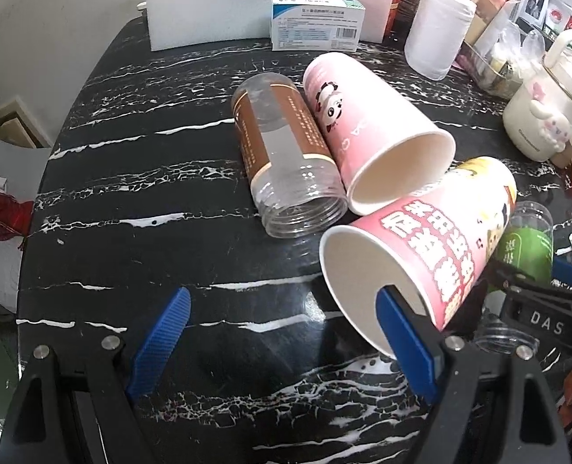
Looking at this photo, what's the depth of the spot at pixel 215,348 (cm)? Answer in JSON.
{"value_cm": 16.7}
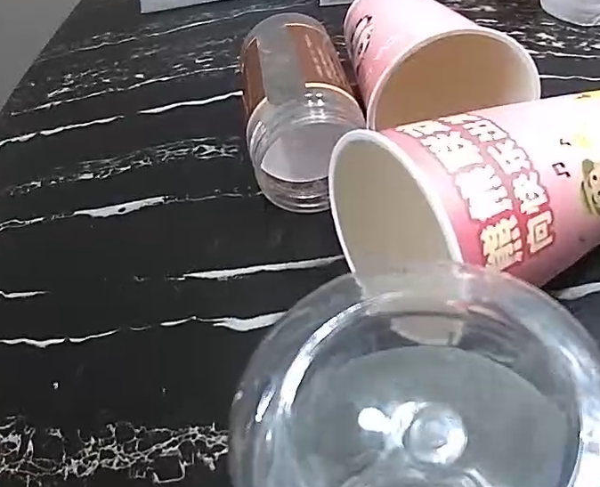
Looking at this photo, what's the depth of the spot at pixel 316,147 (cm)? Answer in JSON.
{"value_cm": 26.1}
